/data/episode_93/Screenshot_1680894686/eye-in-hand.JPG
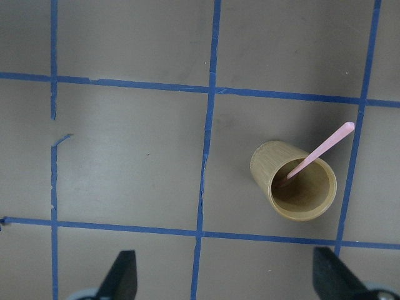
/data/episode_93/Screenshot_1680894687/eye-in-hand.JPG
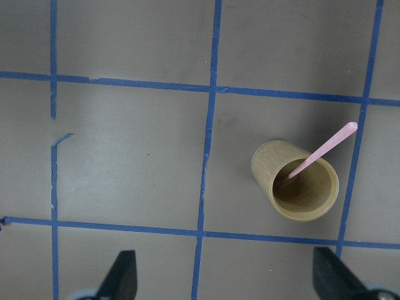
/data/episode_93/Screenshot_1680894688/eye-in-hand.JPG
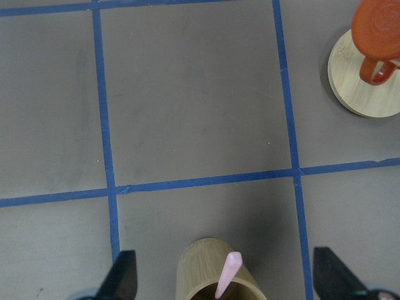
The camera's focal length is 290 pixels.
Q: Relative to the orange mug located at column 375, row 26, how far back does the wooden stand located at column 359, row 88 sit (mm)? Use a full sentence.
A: The difference in camera distance, the wooden stand located at column 359, row 88 minus the orange mug located at column 375, row 26, is 130 mm.
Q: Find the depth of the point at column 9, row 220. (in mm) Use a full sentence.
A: The point at column 9, row 220 lies at roughly 353 mm from the camera.
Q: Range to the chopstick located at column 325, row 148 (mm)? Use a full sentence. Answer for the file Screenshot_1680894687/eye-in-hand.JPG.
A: The camera depth at the chopstick located at column 325, row 148 is 293 mm.
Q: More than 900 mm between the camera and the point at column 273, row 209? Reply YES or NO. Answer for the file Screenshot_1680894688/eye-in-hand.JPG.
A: NO.
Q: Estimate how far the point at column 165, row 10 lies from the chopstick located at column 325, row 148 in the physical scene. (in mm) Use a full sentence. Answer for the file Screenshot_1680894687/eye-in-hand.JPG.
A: The Euclidean distance from the chopstick located at column 325, row 148 to the point at column 165, row 10 measures 302 mm.
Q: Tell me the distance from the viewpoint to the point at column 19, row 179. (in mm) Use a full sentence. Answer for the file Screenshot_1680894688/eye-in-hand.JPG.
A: The point at column 19, row 179 sits 356 mm from the camera.
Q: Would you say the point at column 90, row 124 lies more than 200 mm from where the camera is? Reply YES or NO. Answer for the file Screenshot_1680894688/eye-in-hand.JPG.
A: YES.
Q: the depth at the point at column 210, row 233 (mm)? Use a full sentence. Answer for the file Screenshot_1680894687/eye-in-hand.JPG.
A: Seen from the camera, the point at column 210, row 233 lies at a depth of 490 mm.
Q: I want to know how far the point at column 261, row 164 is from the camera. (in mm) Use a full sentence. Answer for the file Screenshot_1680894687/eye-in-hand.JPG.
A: In camera coordinates, the point at column 261, row 164 has a depth of 411 mm.
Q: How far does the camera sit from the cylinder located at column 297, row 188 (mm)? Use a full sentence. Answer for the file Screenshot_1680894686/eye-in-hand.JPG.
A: From the lens, the cylinder located at column 297, row 188 is about 436 mm away.
